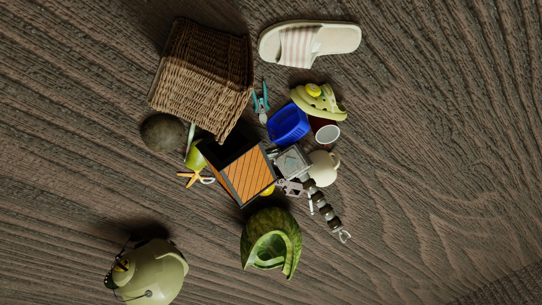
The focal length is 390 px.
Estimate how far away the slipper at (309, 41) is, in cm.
95.4
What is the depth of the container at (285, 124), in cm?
110.0
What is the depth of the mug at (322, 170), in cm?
125.4
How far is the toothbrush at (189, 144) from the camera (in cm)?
112.2
